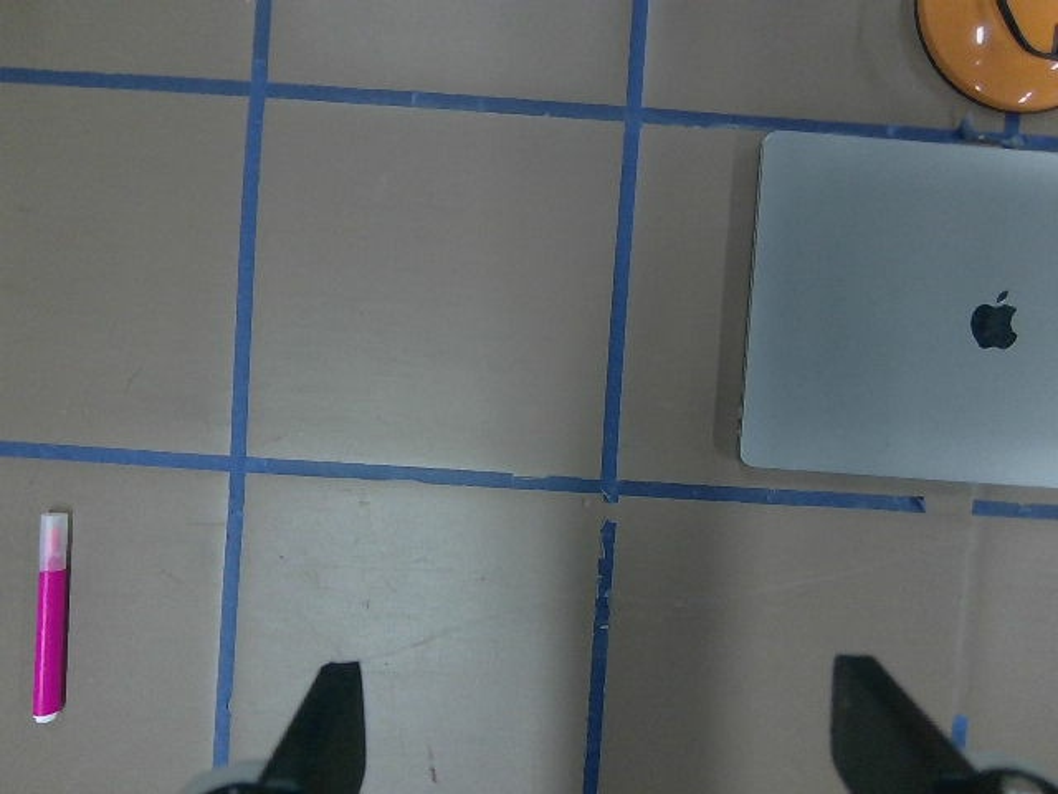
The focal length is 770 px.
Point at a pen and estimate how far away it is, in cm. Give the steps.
Position in the image: (53, 579)
Edge pixels: (47, 722), (56, 514)
Span in the image = √((56 - 47)² + (722 - 514)²) = 208 px
Physical span ≈ 13.3 cm
Distance from the camera = focal length × physical span / span in the image = 770 × 13.3 / 208 = 49.2 cm
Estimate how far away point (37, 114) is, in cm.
48.6
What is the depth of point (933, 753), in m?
0.111
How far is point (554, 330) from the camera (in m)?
0.494
